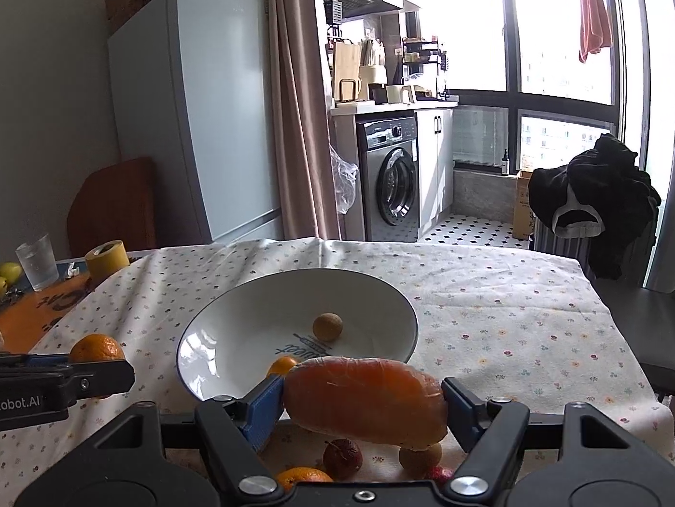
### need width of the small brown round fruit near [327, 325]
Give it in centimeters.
approximately 2.7 centimeters

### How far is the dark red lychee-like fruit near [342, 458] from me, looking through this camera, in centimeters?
approximately 20.6 centimeters

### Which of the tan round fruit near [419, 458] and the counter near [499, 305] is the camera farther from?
the counter

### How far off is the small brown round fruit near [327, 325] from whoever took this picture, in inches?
approximately 12.5 inches

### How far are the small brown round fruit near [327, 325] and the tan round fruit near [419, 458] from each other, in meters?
approximately 0.151 meters

